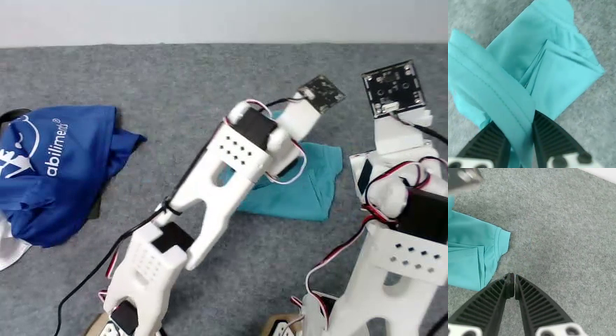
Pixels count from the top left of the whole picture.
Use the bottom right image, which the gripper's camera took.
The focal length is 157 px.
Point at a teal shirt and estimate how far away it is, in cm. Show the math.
Position in the image: (462, 255)
Edges: (449, 284), (467, 215)
Apparent span = √((467 − 449)² + (284 − 215)²) = 71 px
Actual span ≈ 13.5 cm
Distance = focal length × actual span / apparent span = 157 × 13.5 / 71 = 29.9 cm
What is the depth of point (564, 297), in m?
0.349
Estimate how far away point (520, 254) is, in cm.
33.8
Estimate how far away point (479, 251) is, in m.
0.300
